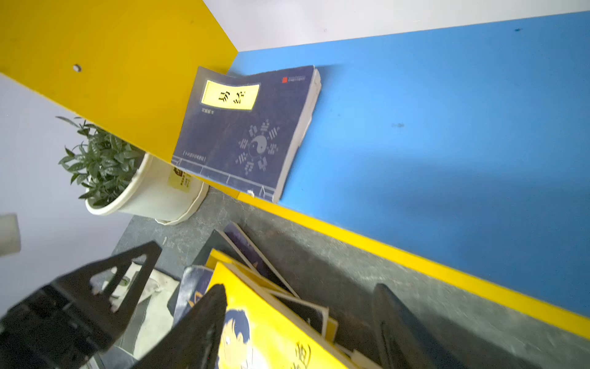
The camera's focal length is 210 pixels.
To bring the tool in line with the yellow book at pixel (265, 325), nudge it left.
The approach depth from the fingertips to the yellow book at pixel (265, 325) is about 0.07 m.
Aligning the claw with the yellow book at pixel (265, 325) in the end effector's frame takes 0.03 m to the left and 0.15 m down.
